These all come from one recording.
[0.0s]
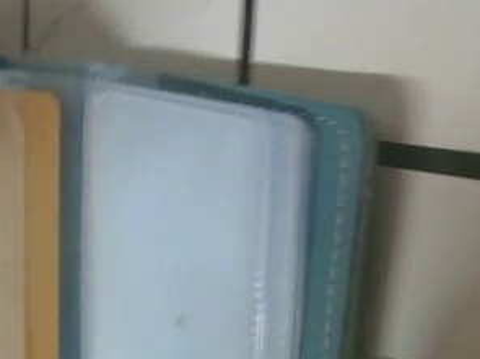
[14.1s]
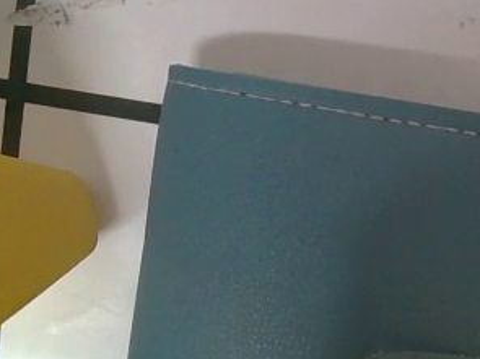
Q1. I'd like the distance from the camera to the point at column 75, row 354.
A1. 13.9 centimeters

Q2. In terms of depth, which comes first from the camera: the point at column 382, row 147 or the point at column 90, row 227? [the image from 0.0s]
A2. the point at column 382, row 147

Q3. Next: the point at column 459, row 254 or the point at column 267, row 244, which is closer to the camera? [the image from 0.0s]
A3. the point at column 459, row 254

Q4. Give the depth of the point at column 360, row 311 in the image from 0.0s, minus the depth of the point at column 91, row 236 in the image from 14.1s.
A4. -2.5 centimeters

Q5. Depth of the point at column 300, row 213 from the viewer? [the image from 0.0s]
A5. 10.9 centimeters

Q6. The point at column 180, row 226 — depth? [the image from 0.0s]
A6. 13.4 centimeters

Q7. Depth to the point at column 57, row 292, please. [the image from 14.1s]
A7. 13.9 centimeters

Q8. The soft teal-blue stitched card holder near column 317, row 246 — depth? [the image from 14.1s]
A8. 11.2 centimeters

